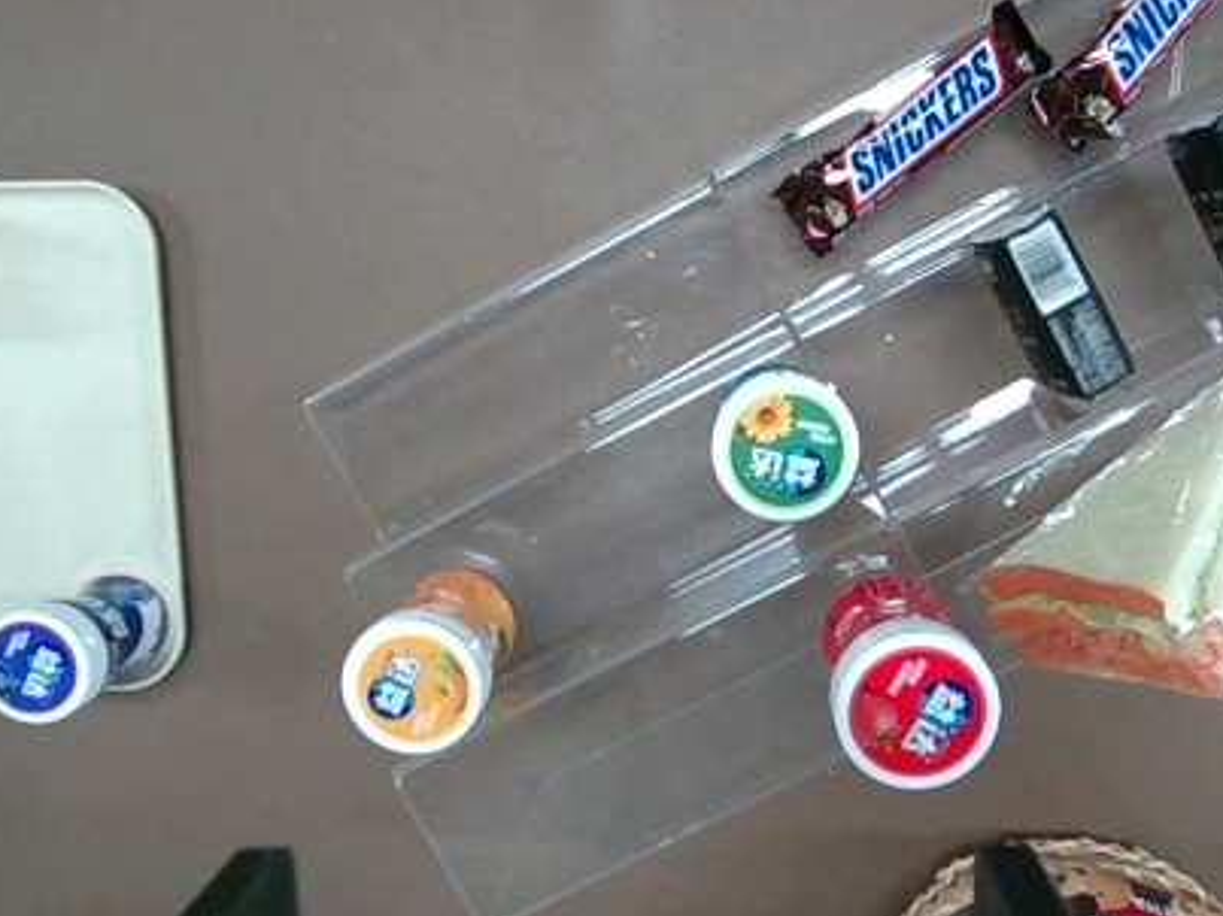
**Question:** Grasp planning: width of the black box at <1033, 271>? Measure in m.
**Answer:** 0.035

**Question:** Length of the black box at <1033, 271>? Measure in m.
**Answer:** 0.072

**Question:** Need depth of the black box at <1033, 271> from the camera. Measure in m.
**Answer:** 0.452

